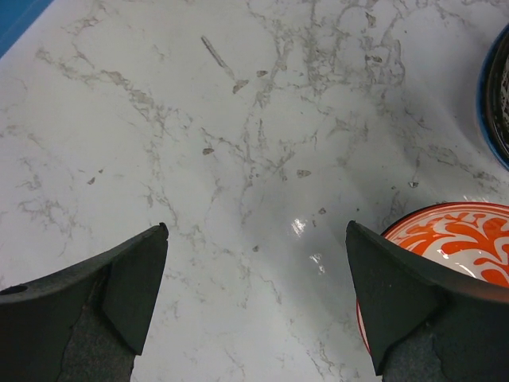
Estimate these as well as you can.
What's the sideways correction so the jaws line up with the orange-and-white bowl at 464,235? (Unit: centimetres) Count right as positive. +12.5
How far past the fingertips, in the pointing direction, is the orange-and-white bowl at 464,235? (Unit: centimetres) 1.8
